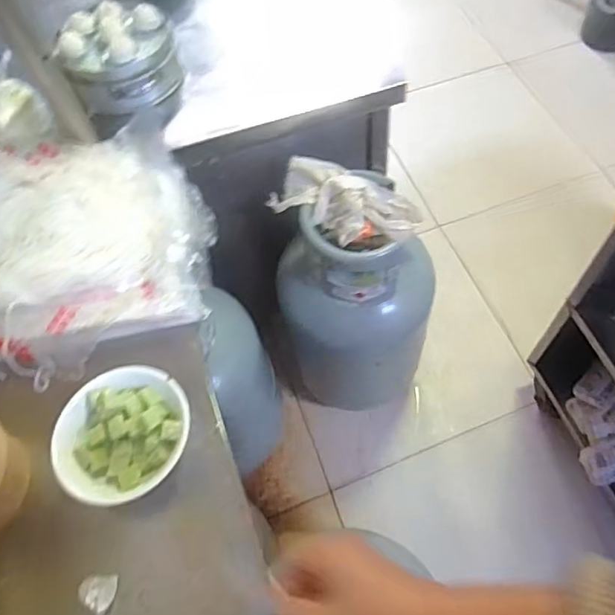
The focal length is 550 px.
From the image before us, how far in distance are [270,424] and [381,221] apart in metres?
0.475

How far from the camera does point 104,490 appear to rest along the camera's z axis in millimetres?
644

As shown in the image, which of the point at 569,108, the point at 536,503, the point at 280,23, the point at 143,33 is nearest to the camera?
the point at 143,33

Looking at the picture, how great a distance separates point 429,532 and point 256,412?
0.558m

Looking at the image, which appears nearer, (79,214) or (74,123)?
(79,214)

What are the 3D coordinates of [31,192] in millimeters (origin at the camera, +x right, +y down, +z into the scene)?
(-348, -148, 718)

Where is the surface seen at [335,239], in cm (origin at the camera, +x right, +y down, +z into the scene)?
(4.9, -11.5, 92.1)

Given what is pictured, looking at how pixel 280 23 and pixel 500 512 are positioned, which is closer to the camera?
pixel 500 512

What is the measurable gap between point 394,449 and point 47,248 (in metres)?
0.981

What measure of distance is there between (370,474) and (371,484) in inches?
0.93

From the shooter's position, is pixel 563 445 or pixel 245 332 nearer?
pixel 245 332

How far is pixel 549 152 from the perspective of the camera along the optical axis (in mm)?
1461

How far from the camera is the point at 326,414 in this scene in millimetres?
1421

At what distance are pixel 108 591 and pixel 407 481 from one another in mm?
883

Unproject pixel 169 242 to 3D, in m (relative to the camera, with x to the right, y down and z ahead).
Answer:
(-0.176, -0.085, 0.719)

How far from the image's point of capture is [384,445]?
1387 millimetres

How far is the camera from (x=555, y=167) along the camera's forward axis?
1.446 m

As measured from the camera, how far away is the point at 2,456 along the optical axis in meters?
0.613

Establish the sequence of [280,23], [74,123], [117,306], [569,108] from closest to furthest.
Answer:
[117,306] → [74,123] → [280,23] → [569,108]

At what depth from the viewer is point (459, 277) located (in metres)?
1.559

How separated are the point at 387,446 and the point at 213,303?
25.70 inches

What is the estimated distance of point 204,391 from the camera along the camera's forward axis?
2.252ft

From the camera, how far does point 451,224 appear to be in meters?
1.623
